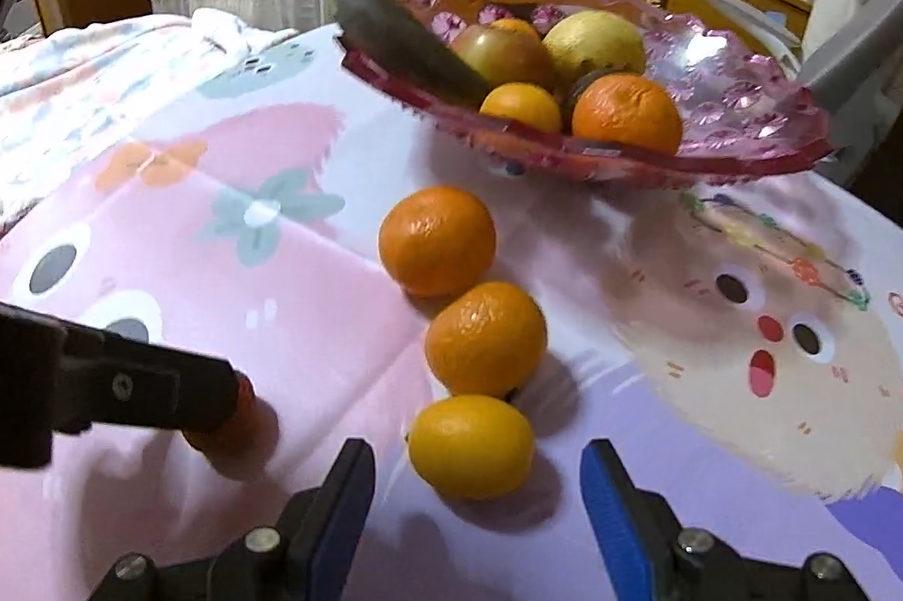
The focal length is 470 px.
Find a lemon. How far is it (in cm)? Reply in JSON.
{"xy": [472, 446], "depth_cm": 12.5}
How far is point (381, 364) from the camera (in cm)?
17.1
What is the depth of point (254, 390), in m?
0.162
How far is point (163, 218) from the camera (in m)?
0.223
